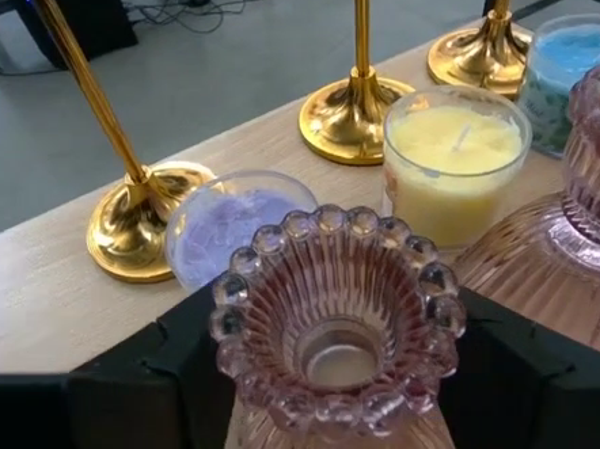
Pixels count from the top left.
[request] Horizontal and vertical move so the jaws point at the blue candle at <580, 41>? Give it in cm. Count left and down as positive.
[reply] [-12, -6]
[request] If I'm looking through this camera, how far away is the beaded top cup at <338, 318>? Give it in cm.
[reply] 9
[request] How far do the fingertips need to slide left or right to match up with the yellow candle at <454, 152>? Give it in cm. Use signs: + is left.
[reply] -5
[request] By how much should the gripper move forward to bring its tips level with the yellow candle at <454, 152>? Give it in cm.
[reply] 6
